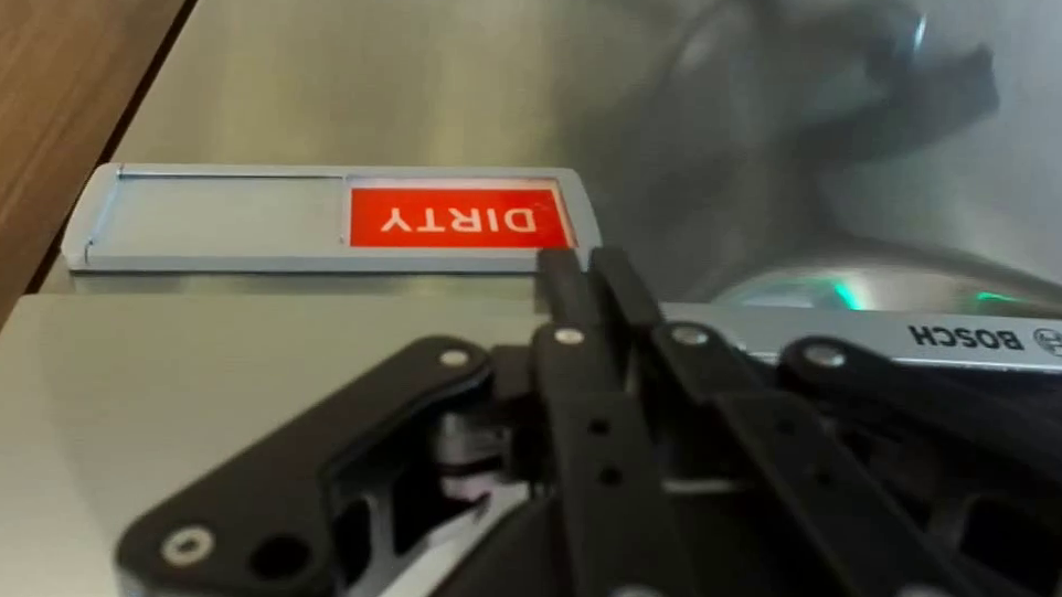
What's the end-to-end length of the red DIRTY sign in m? 0.077 metres
